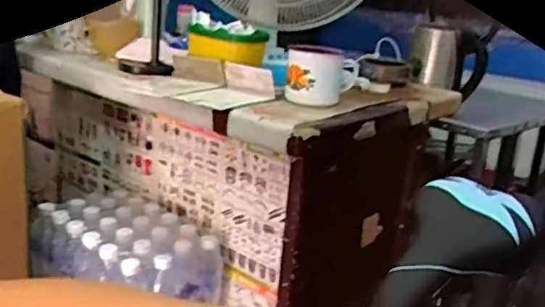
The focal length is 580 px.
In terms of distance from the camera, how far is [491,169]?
159.6 centimetres

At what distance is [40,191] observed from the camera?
1.642m

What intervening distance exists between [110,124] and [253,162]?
46.5cm

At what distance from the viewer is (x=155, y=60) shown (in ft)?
3.841

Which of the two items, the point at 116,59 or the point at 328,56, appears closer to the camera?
the point at 328,56

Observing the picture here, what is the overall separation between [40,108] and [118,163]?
13.32 inches

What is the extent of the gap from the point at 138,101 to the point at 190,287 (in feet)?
1.191

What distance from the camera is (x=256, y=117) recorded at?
88.5cm

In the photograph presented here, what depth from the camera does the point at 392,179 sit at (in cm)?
116.4

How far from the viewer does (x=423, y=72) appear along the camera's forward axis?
4.314ft

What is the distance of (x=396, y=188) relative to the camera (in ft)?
3.866

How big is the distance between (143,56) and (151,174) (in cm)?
26.9

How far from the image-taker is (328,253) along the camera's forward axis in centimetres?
122.2

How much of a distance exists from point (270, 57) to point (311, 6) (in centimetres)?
13.7

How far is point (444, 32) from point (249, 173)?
0.538 m

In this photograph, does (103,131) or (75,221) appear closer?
(75,221)

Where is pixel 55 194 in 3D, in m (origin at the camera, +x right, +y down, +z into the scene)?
(-0.595, 0.112, 1.576)

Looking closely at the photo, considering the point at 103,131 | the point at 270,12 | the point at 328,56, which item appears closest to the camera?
the point at 328,56

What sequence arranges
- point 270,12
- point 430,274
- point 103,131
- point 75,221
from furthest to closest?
point 103,131 > point 270,12 > point 75,221 > point 430,274

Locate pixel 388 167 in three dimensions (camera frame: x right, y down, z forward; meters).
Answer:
(0.231, 0.028, 1.141)

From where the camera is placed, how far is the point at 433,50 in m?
1.279

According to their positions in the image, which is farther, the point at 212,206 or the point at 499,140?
the point at 499,140

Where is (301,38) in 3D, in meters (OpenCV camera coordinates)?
(0.101, -0.404, 2.021)
